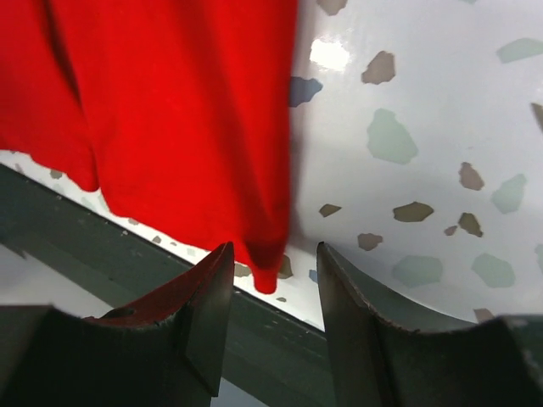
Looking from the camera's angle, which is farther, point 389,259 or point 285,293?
point 285,293

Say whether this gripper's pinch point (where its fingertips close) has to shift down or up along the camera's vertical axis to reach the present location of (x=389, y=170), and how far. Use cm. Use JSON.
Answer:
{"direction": "up", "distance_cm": 3.1}

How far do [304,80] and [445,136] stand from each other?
49 mm

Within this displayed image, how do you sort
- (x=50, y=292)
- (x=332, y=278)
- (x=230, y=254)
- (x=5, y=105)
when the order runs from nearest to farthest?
(x=332, y=278), (x=230, y=254), (x=5, y=105), (x=50, y=292)

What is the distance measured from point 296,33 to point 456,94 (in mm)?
52

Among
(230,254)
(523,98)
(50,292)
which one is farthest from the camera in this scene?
(50,292)

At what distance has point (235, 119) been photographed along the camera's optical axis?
0.432 ft

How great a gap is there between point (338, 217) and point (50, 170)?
0.213 m

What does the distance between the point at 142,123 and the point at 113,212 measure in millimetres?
77

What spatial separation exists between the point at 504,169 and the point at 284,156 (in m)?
0.073

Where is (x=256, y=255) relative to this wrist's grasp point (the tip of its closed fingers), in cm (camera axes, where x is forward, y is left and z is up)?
(1.1, 0.9, -0.5)

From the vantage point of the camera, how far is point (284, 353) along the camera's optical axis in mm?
207

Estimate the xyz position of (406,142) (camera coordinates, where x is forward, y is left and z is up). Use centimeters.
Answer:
(10.8, -4.2, 2.2)

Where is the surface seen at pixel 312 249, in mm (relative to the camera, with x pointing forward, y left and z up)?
(154, -16, -19)

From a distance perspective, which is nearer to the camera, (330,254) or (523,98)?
(523,98)

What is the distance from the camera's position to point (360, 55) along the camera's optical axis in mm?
101

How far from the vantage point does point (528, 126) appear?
3.55 inches

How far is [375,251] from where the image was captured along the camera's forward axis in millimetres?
137

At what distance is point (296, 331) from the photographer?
0.191 m

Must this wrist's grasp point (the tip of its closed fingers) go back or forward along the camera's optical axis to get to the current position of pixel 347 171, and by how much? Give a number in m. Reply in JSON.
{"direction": "back", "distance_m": 0.025}

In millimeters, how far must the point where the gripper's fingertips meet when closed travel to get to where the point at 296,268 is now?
23

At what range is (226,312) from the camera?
125mm

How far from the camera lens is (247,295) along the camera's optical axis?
199mm

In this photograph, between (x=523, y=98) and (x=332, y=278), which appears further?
(x=332, y=278)

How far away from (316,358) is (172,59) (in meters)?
0.172

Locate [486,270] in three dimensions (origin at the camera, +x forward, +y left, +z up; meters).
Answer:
(0.119, -0.075, -0.022)

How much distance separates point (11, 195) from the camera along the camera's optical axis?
283 mm
